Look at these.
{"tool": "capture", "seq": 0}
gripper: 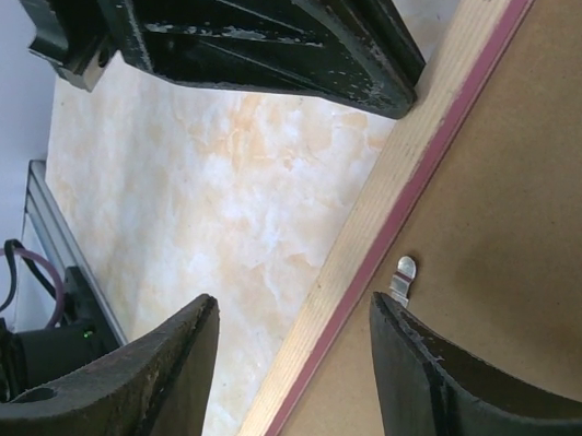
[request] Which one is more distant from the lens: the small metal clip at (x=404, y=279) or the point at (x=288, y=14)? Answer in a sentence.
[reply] Of the small metal clip at (x=404, y=279) and the point at (x=288, y=14), the more distant from the viewpoint is the small metal clip at (x=404, y=279).
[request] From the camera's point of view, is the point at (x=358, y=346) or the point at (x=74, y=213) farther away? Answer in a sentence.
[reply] When the point at (x=74, y=213) and the point at (x=358, y=346) are compared by camera distance, the farther is the point at (x=74, y=213).
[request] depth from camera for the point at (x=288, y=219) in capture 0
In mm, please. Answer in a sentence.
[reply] Looking through the camera, the point at (x=288, y=219) in capture 0 is about 227 mm away.
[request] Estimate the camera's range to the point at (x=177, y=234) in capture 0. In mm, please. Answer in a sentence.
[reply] The range from the camera to the point at (x=177, y=234) in capture 0 is 313 mm.
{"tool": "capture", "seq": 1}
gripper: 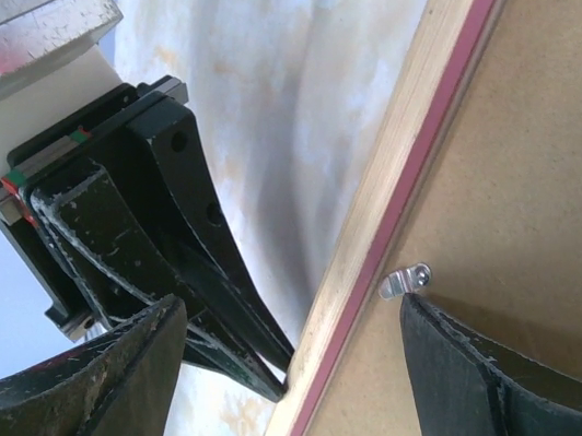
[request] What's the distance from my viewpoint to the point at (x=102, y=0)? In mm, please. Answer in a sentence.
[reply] The point at (x=102, y=0) appears at a camera distance of 121 mm.
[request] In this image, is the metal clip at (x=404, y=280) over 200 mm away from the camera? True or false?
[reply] false
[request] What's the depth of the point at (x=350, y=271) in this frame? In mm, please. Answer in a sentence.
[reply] The estimated depth of the point at (x=350, y=271) from the camera is 163 mm.
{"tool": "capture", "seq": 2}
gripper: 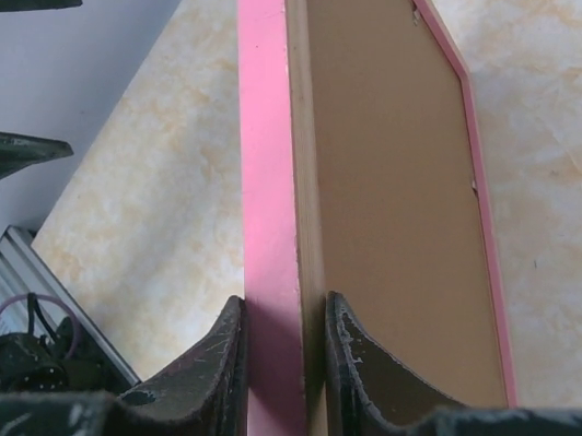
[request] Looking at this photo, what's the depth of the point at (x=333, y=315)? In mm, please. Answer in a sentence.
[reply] The estimated depth of the point at (x=333, y=315) from the camera is 122 mm.
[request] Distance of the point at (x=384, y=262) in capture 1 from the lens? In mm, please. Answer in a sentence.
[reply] From where the picture was taken, the point at (x=384, y=262) in capture 1 is about 160 mm away.
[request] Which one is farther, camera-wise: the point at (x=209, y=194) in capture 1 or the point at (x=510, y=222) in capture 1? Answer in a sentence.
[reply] Of the pair the point at (x=209, y=194) in capture 1 and the point at (x=510, y=222) in capture 1, the one farther out is the point at (x=209, y=194) in capture 1.
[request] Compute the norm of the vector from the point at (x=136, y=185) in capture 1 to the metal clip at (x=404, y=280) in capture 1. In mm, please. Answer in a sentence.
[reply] The vector from the point at (x=136, y=185) in capture 1 to the metal clip at (x=404, y=280) in capture 1 has a length of 99 mm.
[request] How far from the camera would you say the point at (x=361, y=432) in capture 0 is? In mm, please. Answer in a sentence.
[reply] The camera's distance to the point at (x=361, y=432) in capture 0 comes out to 180 mm.
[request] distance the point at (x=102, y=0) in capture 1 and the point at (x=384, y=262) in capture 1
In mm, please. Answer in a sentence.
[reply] The point at (x=384, y=262) in capture 1 lies at a distance from the point at (x=102, y=0) in capture 1 of about 112 mm.
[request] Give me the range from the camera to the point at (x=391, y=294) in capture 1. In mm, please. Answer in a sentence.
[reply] The z-distance from the camera to the point at (x=391, y=294) in capture 1 is 155 mm.
